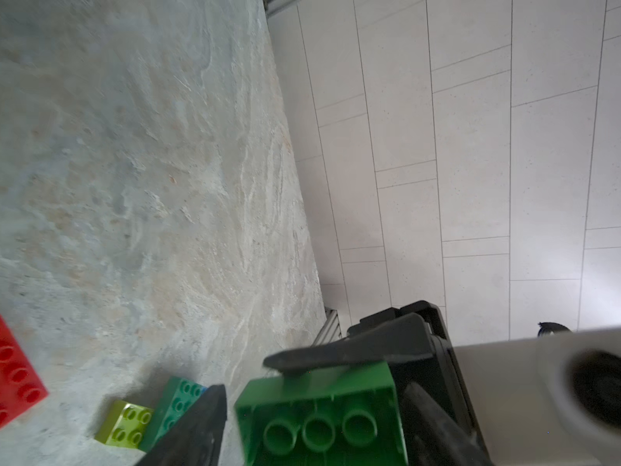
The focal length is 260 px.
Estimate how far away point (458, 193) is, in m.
0.58
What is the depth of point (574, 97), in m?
0.47
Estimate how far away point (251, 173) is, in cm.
45.0
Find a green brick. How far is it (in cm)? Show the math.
Pixel: (129, 418)
Edge pixels: (106, 417), (144, 433)
Apparent size = √((144 − 106)² + (433 − 417)²) = 41 px
Actual size ≈ 3.8 cm
Depth = focal length × actual size ÷ apparent size = 260 × 3.8 ÷ 41 = 24.1 cm
